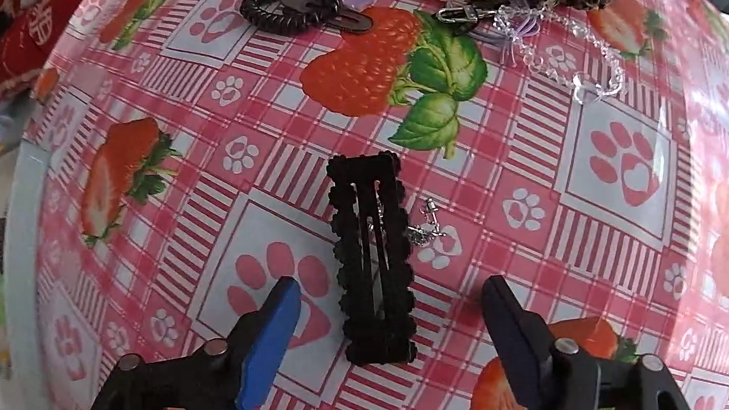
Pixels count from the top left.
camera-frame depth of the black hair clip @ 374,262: 0.118 meters
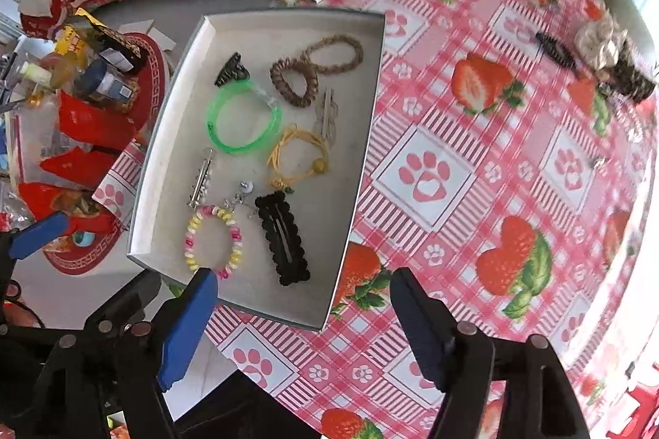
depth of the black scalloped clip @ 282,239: 0.240 meters
